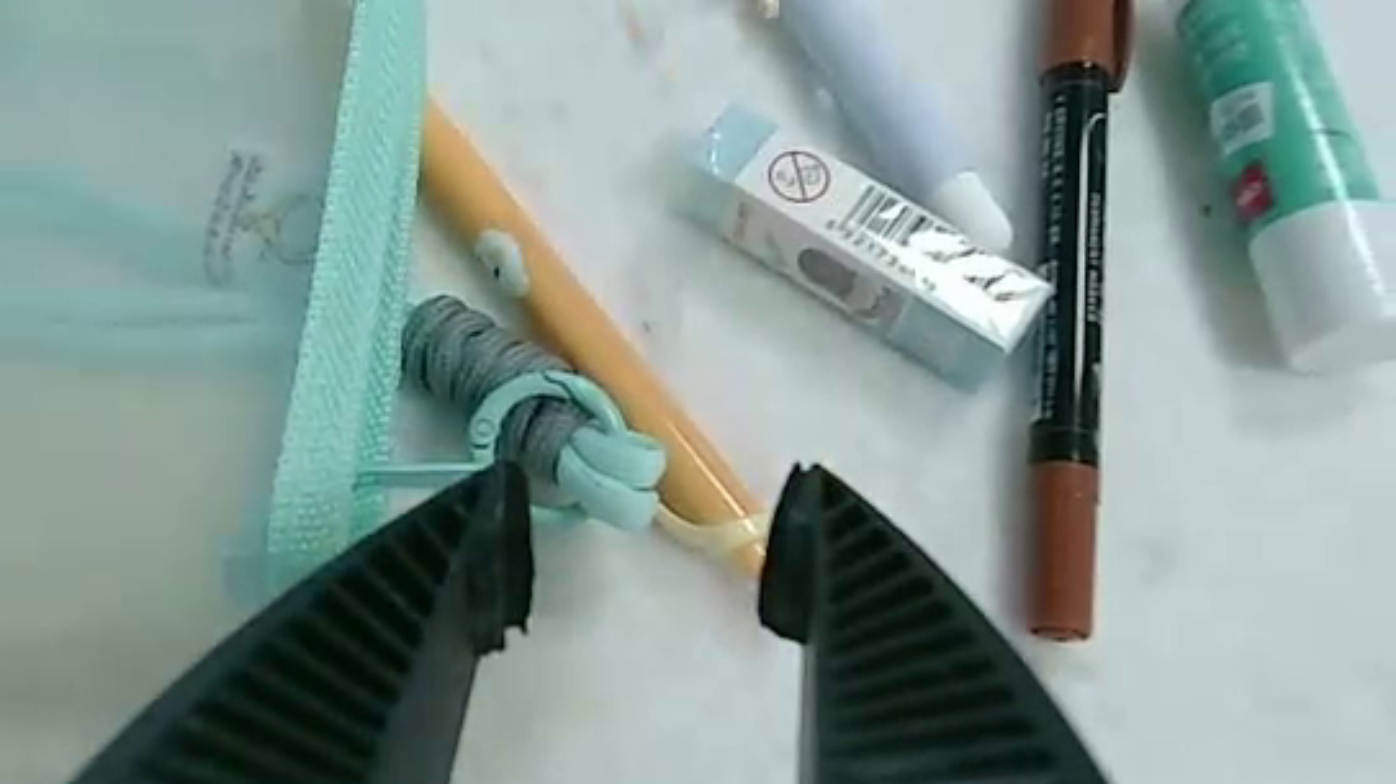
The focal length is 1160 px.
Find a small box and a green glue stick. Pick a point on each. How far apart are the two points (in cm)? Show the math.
Small box: at (793, 204), depth: about 19.1 cm
Green glue stick: at (1320, 222), depth: about 18.7 cm
Offset in the image plane: about 8.4 cm
Depth offset = 19.1 - 18.7 = 0.4 cm
Distance = sqrt(offset in the image plane^2 + depth offset^2) = sqrt(8.4^2 + 0.4^2) = 8.4 cm
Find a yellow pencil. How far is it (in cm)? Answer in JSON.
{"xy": [466, 191], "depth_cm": 20.2}
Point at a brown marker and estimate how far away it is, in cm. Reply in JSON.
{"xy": [1091, 8], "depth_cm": 21.3}
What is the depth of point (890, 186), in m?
0.210
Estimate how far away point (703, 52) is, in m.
0.223
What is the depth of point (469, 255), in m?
0.203
